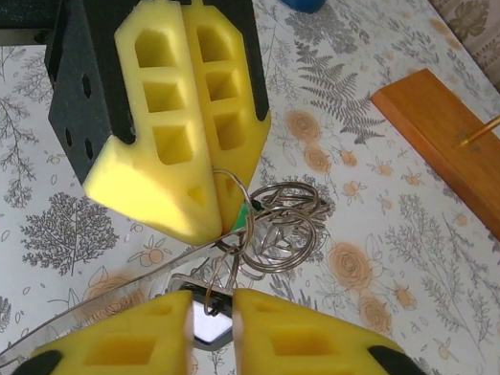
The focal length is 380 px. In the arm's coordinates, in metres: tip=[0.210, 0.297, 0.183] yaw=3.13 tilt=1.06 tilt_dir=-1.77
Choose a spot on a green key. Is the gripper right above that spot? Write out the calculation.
Green key: pixel (241, 215)
Going straight down, the gripper lands at: (123, 372)
Gap right in the picture ~ 0.010 m
Gap up in the picture ~ 0.027 m
Picture right, in the arm's axes = (cos(yaw), sin(yaw)) = (cos(3.13), sin(3.13)) = (-1.000, 0.012)
Picture up, in the arm's axes = (-sin(yaw), cos(yaw)) = (-0.012, -1.000)
Move = gap right * picture right + gap up * picture up = 0.010 * (-1.000, 0.012) + 0.027 * (-0.012, -1.000) = (-0.010, -0.027) m
New position = tip + move = (0.210, 0.297) + (-0.010, -0.027) = (0.200, 0.270) m
Distance to move = sqrt((-0.010)**2 + (-0.027)**2) = 0.029 m
Lined up (within 0.02 m)? 0.029 >= 0.02, so no
